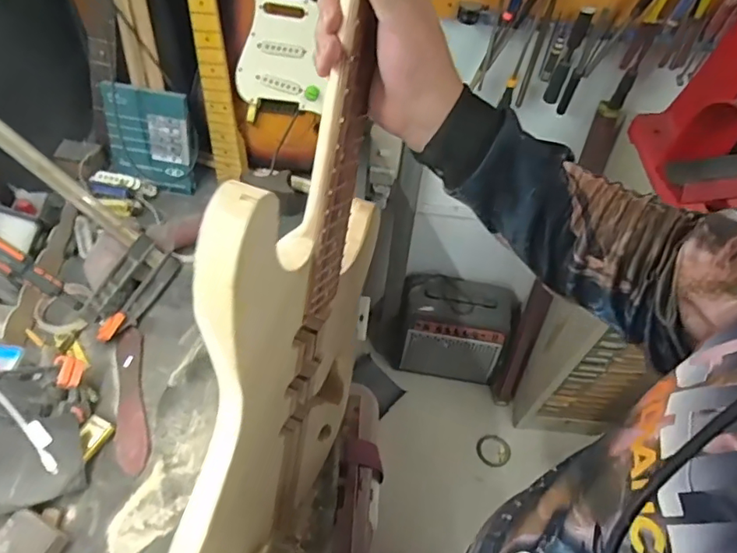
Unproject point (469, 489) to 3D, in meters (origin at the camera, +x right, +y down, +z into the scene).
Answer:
(0.286, 0.602, 1.511)

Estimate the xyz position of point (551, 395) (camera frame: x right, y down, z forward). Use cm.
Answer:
(48.1, 31.1, 140.1)

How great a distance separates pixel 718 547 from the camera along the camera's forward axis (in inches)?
9.33

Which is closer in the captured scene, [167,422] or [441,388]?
[167,422]

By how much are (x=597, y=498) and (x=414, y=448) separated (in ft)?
4.203

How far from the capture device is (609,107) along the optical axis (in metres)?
1.084

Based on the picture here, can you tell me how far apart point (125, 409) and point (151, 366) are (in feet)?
0.234

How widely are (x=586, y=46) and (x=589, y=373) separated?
0.738m

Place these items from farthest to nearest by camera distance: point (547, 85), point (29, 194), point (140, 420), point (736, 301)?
point (547, 85) → point (29, 194) → point (140, 420) → point (736, 301)

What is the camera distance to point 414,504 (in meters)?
1.464

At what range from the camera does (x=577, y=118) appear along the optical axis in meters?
1.093

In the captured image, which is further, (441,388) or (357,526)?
(441,388)

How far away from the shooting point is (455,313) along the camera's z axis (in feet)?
4.957

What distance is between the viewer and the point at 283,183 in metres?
0.953

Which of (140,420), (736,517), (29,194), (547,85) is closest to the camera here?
(736,517)

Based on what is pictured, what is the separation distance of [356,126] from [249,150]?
2.071ft

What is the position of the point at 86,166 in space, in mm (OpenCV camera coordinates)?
(-529, -206, 1004)

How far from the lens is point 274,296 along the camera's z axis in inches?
16.76

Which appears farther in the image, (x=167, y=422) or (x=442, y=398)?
(x=442, y=398)

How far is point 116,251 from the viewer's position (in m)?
0.862

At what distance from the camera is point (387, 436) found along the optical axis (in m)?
1.545

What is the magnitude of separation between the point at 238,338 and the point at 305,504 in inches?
15.82

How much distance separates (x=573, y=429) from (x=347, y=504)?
0.829m
